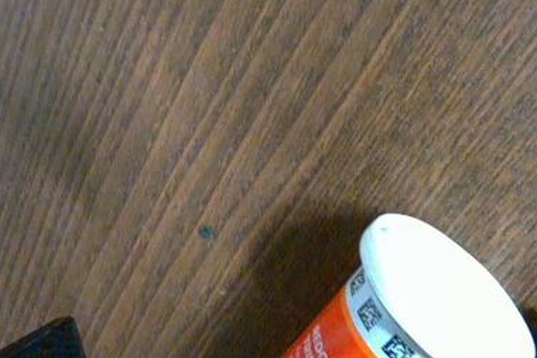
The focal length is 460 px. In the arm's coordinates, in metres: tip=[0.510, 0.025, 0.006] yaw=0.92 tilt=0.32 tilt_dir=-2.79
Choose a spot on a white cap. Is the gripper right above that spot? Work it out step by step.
White cap: at (447, 303)
Going straight down, the gripper lands at: (304, 340)
Error right in the image ≈ 0.027 m
Error up in the image ≈ 0.018 m
Image right, in the arm's axes = (cos(yaw), sin(yaw)) = (cos(0.92), sin(0.92)) = (0.606, 0.796)
Image up, in the arm's axes = (-sin(yaw), cos(yaw)) = (-0.796, 0.606)
Move = error right * image right + error up * image up = 0.027 * (0.606, 0.796) + 0.018 * (-0.796, 0.606) = (0.002, 0.032) m
Goal = tip + move = (0.510, 0.025) + (0.002, 0.032) = (0.512, 0.057) m
Length of the move = sqrt(0.002^2 + 0.032^2) = 0.032 m
Lined up (within 0.02 m)? 0.032 >= 0.02, so no
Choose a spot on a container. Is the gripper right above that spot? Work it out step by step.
Container: at (419, 333)
Going straight down, the gripper lands at: (304, 340)
Error right in the image ≈ 0.022 m
Error up in the image ≈ 0.017 m
Image right, in the arm's axes = (cos(yaw), sin(yaw)) = (cos(0.92), sin(0.92)) = (0.606, 0.796)
Image up, in the arm's axes = (-sin(yaw), cos(yaw)) = (-0.796, 0.606)
Move = error right * image right + error up * image up = 0.022 * (0.606, 0.796) + 0.017 * (-0.796, 0.606) = (0.000, 0.028) m
Goal = tip + move = (0.510, 0.025) + (0.000, 0.028) = (0.510, 0.053) m
Length of the move = sqrt(0.000^2 + 0.028^2) = 0.028 m
Lined up (within 0.02 m)? 0.028 >= 0.02, so no
